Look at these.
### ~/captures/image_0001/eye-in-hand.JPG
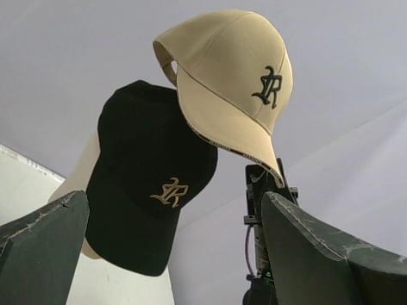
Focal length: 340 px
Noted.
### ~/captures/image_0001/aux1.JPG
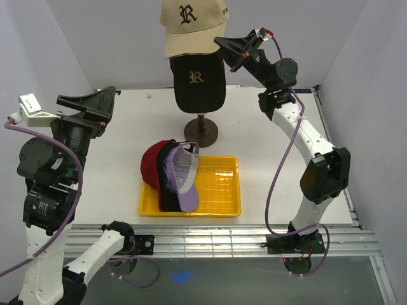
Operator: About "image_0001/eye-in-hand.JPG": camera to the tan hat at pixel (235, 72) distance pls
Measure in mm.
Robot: 386 mm
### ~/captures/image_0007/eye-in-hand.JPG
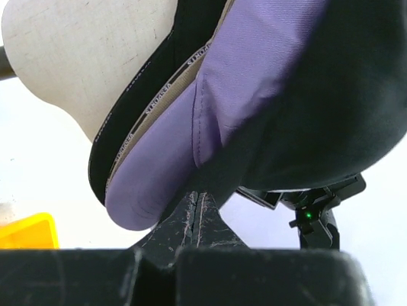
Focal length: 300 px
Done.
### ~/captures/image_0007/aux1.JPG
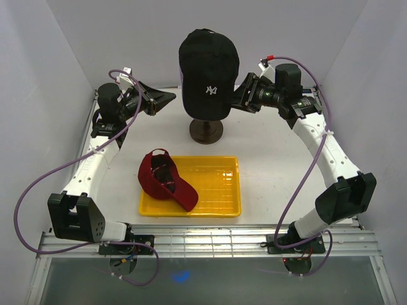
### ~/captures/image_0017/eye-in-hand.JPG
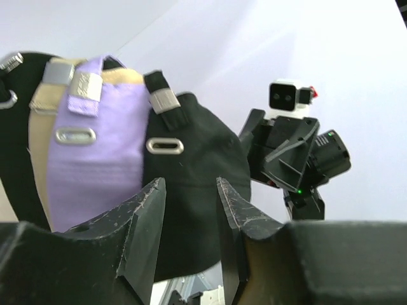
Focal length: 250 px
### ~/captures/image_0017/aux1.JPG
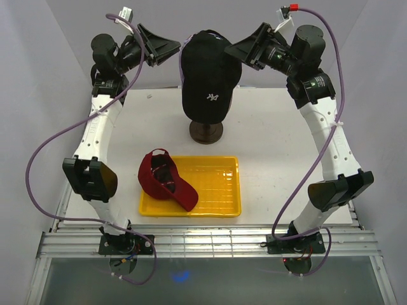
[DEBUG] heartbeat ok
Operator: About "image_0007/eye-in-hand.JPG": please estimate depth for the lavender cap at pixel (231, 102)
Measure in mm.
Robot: 163 mm
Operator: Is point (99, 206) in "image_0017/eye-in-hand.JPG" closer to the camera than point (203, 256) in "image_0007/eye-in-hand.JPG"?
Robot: No
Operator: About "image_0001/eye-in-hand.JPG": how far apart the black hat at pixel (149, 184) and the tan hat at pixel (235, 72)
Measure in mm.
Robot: 169 mm
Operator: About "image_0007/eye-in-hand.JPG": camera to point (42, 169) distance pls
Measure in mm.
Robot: 521 mm
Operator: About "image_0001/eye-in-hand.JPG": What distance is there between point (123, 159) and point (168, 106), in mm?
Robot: 88 mm
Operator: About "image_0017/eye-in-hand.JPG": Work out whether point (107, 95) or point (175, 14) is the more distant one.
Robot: Point (175, 14)
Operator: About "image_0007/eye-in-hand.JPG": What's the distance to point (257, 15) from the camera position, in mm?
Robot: 147 mm
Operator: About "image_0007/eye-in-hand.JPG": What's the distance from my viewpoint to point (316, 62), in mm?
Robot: 152 mm
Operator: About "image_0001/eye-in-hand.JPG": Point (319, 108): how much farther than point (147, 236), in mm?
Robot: 519 mm
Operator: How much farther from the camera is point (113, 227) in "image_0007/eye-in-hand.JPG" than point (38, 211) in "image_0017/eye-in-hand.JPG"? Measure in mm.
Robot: 530 mm
